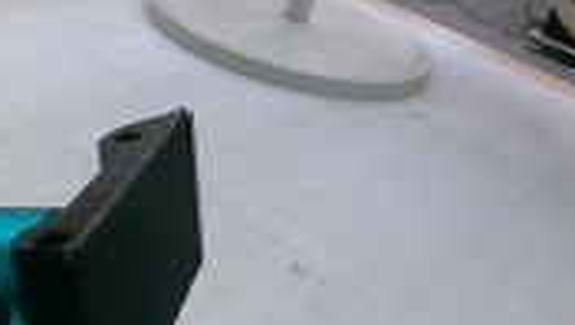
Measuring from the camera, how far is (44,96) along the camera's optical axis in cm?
35.8

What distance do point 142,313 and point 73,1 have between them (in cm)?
43.0

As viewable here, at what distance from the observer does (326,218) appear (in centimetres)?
32.6

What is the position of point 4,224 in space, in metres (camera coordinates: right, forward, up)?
(-0.031, 0.084, -0.007)

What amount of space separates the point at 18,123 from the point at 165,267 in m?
0.260

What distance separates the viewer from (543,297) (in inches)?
12.31

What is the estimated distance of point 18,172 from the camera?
298 mm

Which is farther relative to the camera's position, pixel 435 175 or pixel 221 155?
pixel 435 175

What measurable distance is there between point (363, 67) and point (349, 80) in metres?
0.034

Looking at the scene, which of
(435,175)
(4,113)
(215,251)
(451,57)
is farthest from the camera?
(451,57)

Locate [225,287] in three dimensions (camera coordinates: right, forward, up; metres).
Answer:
(-0.022, 0.266, -0.045)

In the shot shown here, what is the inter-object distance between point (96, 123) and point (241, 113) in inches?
3.19

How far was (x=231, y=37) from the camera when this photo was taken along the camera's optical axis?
0.464m

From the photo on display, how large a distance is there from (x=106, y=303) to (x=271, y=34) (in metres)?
0.424

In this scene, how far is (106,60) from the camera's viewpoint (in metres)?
0.415

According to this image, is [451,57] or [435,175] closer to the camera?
[435,175]

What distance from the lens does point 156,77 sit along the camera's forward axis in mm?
412

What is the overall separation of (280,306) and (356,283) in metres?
0.038

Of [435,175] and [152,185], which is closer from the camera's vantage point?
[152,185]

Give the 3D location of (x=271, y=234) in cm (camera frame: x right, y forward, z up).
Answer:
(-0.6, 30.3, -3.0)

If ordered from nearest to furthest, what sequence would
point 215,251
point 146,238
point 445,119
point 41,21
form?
point 146,238
point 215,251
point 41,21
point 445,119

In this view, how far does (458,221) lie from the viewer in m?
0.353

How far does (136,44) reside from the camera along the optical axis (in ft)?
1.462
